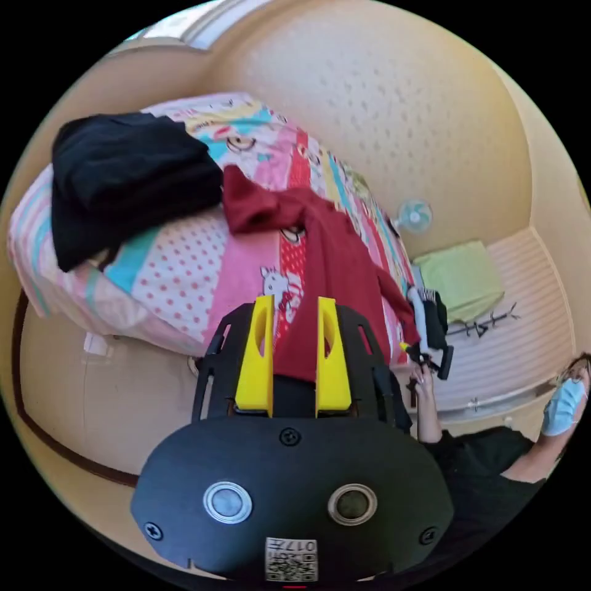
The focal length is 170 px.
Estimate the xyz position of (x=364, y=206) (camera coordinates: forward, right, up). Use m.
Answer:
(1.092, 0.471, 0.688)

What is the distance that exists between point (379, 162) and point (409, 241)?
118.8 cm

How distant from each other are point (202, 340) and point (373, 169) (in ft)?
5.92

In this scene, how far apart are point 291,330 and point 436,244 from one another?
2649mm

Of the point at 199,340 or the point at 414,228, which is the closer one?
the point at 199,340

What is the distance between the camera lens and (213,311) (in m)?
0.23

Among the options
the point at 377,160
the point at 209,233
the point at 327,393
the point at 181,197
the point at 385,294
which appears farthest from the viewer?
the point at 377,160

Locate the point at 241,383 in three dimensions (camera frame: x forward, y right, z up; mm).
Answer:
(68, -25, -35)

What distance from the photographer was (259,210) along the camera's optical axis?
29.6 centimetres

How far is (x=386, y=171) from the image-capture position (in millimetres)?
1207

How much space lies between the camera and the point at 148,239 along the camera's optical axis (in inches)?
7.17

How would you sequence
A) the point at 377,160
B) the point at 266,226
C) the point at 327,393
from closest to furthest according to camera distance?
the point at 327,393 → the point at 266,226 → the point at 377,160

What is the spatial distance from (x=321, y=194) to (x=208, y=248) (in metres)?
0.57

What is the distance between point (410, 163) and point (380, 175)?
32.9 centimetres

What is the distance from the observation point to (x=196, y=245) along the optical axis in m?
0.23

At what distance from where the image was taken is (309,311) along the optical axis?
0.34 metres

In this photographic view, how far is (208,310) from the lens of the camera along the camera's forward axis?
0.22 metres

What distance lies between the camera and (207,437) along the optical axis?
0.04 metres

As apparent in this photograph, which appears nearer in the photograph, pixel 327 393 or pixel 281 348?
pixel 327 393

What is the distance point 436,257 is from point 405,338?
209.9 cm

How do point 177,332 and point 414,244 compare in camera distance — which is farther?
point 414,244

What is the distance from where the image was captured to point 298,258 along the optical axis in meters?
0.39

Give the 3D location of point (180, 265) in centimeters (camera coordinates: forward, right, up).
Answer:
(20.7, -16.7, 5.2)
